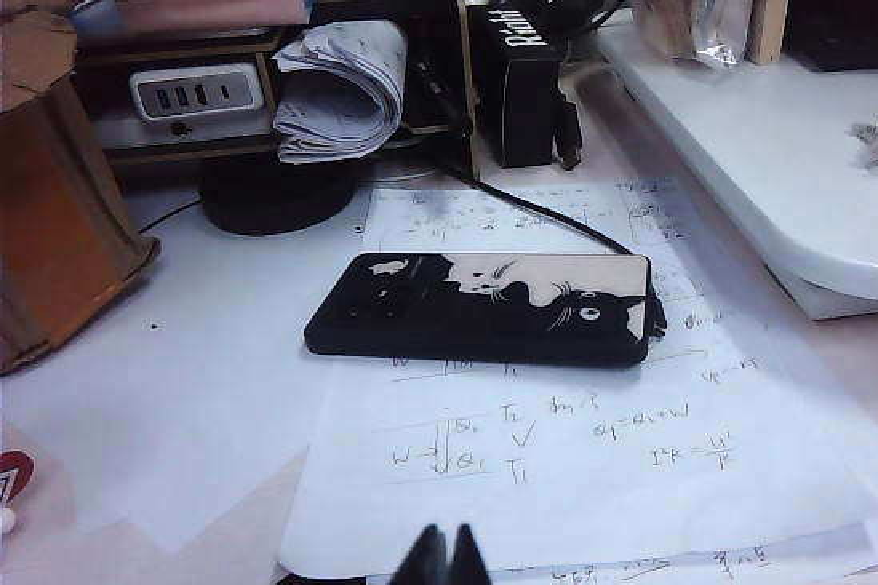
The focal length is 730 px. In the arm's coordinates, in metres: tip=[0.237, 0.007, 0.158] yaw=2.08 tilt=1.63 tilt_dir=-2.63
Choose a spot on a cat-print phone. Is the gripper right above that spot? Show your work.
Cat-print phone: at (482, 307)
Going straight down, the gripper lands: below the image
Error right in the image ≈ -0.023 m
Error up in the image ≈ 0.234 m
Image right, in the arm's axes = (cos(yaw), sin(yaw)) = (cos(2.08), sin(2.08)) = (-0.487, 0.873)
Image up, in the arm's axes = (-sin(yaw), cos(yaw)) = (-0.873, -0.487)
Move = error right × image right + error up × image up = -0.023 × (-0.487, 0.873) + 0.234 × (-0.873, -0.487) = (-0.193, -0.134) m
New position = tip + move = (0.237, 0.007) + (-0.193, -0.134) = (0.044, -0.127) m
Length of the move = √((-0.193)² + (-0.134)²) = 0.235 m
Lined up (within 0.02 m)? 0.235 ≥ 0.02, so no
